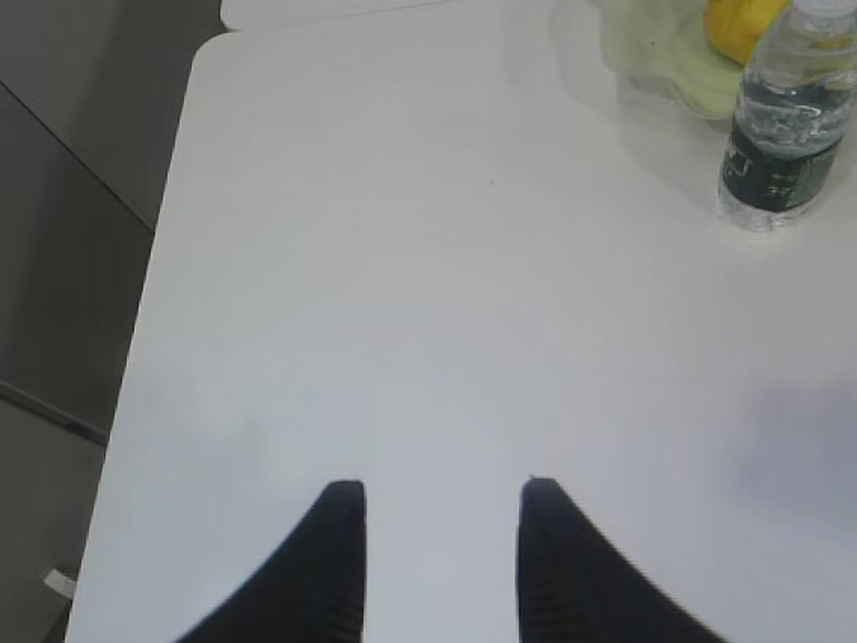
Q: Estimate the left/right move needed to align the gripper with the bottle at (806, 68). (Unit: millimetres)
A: Right: 185 mm.
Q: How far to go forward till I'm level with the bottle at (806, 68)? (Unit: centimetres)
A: ~29.8 cm.
